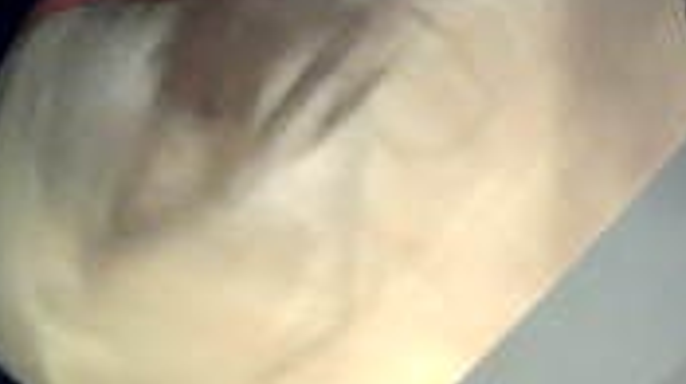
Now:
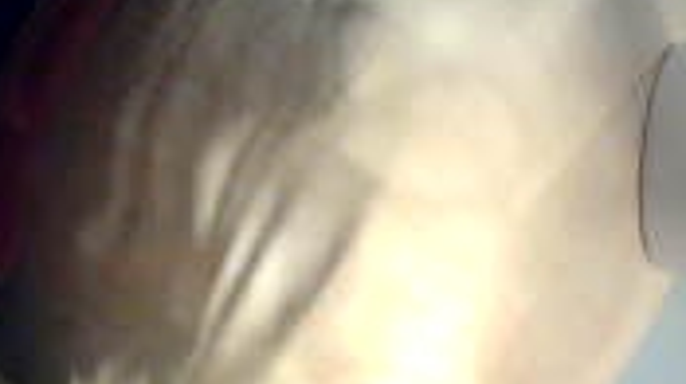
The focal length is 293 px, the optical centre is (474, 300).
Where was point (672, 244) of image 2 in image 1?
out of view
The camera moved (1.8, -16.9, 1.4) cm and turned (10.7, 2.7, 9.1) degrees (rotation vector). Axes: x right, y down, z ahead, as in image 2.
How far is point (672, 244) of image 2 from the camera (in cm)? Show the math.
Same point in image 1: out of view, so can't triangulate
Depth by eye ≈ 14.5 cm
